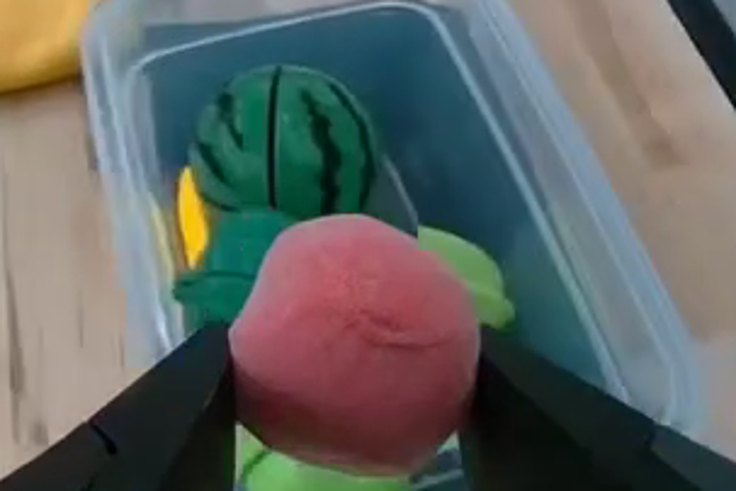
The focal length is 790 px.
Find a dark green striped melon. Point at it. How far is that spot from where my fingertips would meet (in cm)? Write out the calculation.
Where the fingertips would meet: at (360, 366), depth ~ 11.0 cm
Dark green striped melon: at (285, 151), depth ~ 23.5 cm
Ahead = object depth - fingertip depth = 23.5 - 11.0 = 12.5 cm
Right of the fingertips ~ -1.1 cm
Down from the fingertips ~ -4.2 cm
Distance = sqrt(ahead**2 + right**2 + down**2) = sqrt(12.5**2 + (-1.1)**2 + (-4.2)**2) = 13.2 cm
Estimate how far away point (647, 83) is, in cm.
34.0
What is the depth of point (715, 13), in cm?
36.1
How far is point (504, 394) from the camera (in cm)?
8.7
